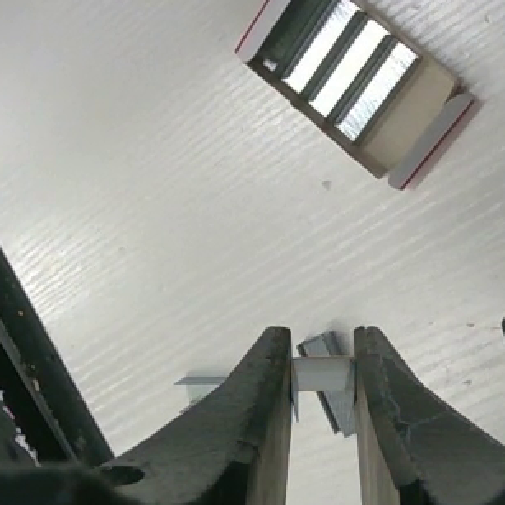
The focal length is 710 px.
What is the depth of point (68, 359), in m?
0.31
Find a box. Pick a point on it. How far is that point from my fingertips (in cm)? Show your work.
Where the fingertips would meet: pixel (321, 339), depth ~ 15.0 cm
Box: pixel (382, 99), depth ~ 23.6 cm
Forward = object depth - fingertip depth = 23.6 - 15.0 = 8.6 cm
Right of the fingertips ~ 1.9 cm
Down from the fingertips ~ -7.0 cm
Distance = sqrt(forward**2 + right**2 + down**2) = sqrt(8.6**2 + 1.9**2 + (-7.0)**2) = 11.3 cm
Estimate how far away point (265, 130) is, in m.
0.26
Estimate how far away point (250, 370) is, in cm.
11.5
